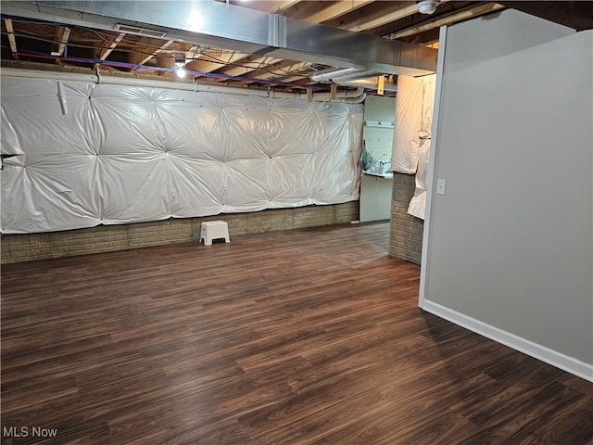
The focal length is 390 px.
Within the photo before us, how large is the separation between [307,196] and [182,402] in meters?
4.50

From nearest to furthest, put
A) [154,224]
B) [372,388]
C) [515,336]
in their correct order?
[372,388], [515,336], [154,224]

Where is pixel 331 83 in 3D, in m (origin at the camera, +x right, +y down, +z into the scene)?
(0.46, -1.82, 5.12)

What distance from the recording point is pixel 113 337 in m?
2.70

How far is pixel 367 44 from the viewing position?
309 centimetres

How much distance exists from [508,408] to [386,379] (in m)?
0.63

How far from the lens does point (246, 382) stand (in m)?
2.21

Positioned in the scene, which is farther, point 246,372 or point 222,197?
point 222,197

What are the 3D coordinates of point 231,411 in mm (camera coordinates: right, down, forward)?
(-331, 956, 1970)

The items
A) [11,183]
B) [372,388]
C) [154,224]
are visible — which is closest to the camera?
[372,388]

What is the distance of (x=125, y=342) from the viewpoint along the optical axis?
2645 millimetres

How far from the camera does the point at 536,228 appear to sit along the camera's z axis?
8.13ft

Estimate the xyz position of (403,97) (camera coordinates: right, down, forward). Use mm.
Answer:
(1201, -1399, 4363)

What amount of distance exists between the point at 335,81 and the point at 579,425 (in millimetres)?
3677

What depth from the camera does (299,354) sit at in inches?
99.0

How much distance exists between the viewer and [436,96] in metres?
2.99

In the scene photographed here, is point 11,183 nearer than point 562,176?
No

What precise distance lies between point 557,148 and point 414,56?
1600 mm

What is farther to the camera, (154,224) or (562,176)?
(154,224)

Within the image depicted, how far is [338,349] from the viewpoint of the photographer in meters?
2.58

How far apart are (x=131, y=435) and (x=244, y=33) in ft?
7.70

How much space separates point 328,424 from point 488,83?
239cm

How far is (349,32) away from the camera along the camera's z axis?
2963 mm
